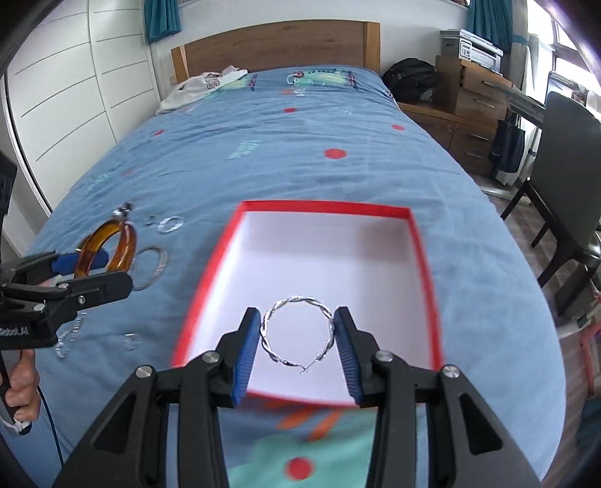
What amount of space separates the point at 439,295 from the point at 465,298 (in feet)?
0.111

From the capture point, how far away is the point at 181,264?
0.255 m

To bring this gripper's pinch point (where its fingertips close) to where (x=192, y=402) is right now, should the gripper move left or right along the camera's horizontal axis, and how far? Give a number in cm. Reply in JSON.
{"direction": "left", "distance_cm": 3.2}

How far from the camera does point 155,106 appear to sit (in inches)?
56.09

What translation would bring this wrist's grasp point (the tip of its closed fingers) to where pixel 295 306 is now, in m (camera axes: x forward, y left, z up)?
(0.089, 0.003, -0.015)

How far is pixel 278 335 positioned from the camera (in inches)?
7.84

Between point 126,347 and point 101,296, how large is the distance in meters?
0.153

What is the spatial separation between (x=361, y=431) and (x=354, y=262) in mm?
170

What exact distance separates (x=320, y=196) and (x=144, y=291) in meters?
0.269

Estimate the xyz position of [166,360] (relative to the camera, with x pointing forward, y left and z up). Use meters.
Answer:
(0.180, 0.127, -0.105)

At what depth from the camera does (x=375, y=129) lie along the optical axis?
1.740 ft

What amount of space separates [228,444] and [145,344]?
0.134m

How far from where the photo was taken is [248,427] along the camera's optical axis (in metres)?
0.143

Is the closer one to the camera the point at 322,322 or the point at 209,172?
the point at 322,322

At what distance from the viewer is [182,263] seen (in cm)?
25.6

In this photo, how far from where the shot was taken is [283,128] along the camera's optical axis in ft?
1.763

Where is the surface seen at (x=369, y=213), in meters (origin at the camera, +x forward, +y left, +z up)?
(0.255, -0.084, 0.045)

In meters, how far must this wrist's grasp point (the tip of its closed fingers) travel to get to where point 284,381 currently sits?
0.084

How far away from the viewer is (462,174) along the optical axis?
1.258 ft

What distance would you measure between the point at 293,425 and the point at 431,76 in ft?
5.749

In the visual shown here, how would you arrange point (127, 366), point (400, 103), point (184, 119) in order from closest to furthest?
point (127, 366)
point (184, 119)
point (400, 103)

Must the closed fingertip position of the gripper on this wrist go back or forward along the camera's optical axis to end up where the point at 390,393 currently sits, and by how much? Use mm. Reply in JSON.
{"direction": "back", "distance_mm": 74}

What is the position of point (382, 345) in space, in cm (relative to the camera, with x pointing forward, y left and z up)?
(18.2, -7.5, -8.2)

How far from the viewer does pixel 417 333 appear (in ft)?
0.601

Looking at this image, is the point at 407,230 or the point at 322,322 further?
the point at 407,230

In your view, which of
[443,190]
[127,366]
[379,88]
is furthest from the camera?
[379,88]
